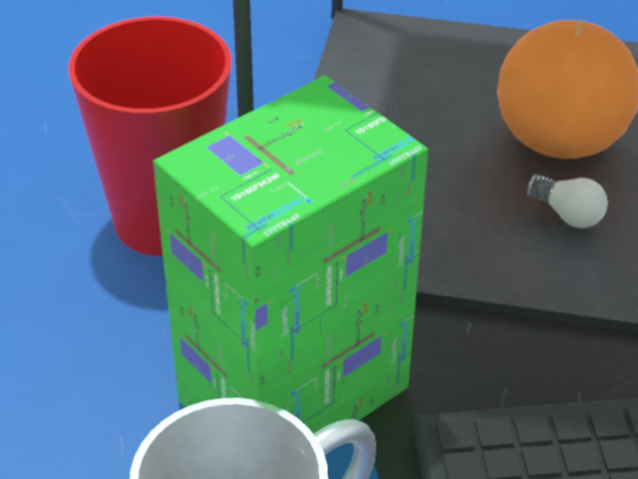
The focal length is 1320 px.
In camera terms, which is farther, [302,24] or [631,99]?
[302,24]

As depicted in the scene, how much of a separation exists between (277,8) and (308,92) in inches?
13.79

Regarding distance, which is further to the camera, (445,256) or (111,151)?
(445,256)

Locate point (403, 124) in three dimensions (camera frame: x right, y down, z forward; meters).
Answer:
(0.053, -0.072, 0.825)

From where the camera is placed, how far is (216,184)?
1.803 ft

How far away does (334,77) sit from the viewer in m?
0.860

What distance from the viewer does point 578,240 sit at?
749 mm

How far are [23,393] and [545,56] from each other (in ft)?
1.135

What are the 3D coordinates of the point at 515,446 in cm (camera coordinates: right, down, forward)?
(9.5, 10.0, 63.5)

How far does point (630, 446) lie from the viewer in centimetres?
63.1

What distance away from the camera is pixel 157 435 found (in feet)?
1.795

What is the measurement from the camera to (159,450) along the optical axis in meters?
0.554

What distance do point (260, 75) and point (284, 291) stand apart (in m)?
0.345

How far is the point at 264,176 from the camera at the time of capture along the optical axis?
0.553 m

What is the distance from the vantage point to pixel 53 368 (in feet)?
2.257

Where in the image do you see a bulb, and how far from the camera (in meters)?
(571,199), 0.740 meters

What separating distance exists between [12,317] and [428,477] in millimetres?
246

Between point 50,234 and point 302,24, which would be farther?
point 302,24

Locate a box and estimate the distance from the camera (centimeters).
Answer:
(294,256), 54.6 centimeters
